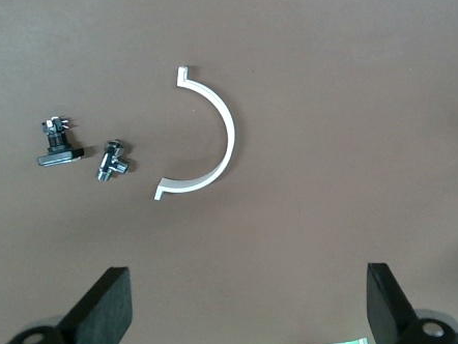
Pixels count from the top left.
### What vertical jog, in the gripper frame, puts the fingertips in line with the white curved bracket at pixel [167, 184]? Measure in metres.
0.06 down

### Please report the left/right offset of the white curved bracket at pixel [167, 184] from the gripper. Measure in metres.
0.14 left

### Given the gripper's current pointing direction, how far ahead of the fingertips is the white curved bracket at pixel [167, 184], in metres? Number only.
0.40

